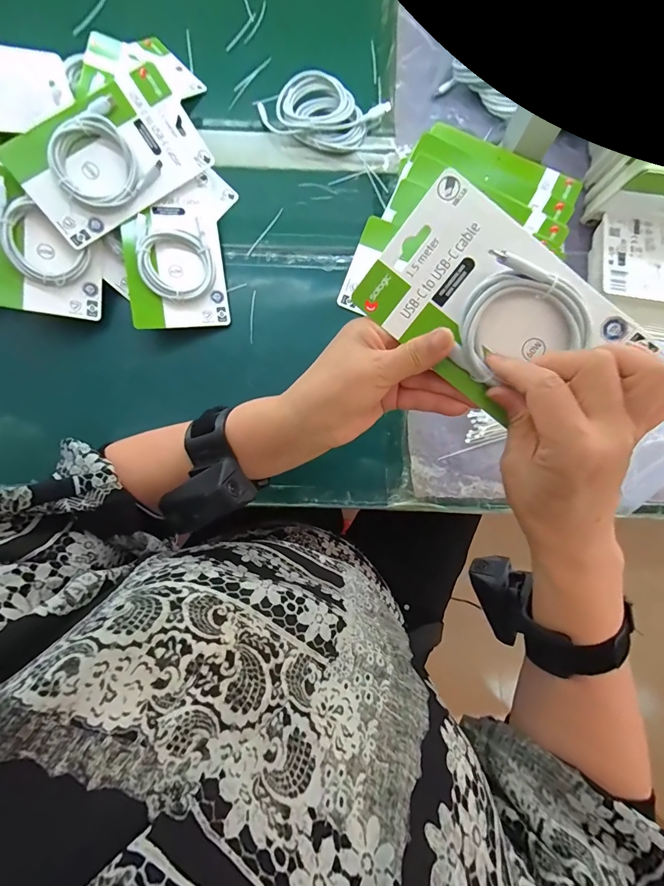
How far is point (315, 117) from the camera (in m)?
0.455
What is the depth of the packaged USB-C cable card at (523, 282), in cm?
24.9
